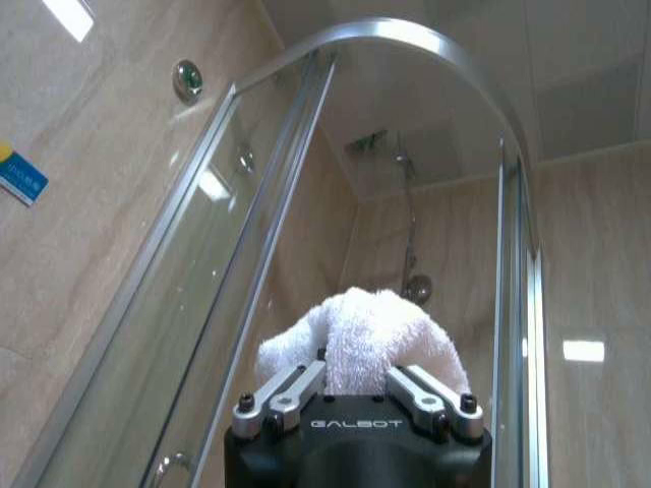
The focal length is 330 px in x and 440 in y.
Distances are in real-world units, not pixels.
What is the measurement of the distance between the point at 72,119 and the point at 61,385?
0.471 m

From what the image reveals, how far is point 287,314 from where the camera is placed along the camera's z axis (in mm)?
1356

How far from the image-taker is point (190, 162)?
3.388 ft

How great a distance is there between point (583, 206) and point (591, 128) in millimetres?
224

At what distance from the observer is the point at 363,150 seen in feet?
5.335

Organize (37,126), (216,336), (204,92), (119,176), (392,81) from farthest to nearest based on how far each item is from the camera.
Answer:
(392,81), (204,92), (119,176), (37,126), (216,336)

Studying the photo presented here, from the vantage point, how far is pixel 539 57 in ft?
3.754

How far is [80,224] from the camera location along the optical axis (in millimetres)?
796

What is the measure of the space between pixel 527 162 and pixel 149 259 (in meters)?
1.108

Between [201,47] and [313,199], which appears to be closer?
[201,47]

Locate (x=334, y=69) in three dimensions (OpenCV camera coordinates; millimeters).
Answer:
(10, -378, 935)

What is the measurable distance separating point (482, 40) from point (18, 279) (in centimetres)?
141.9

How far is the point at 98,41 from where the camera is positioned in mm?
851

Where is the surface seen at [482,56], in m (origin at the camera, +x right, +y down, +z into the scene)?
(0.549, -0.519, 1.196)

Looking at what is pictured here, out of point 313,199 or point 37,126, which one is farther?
point 313,199

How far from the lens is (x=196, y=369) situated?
583 millimetres

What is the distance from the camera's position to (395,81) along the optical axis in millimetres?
1354
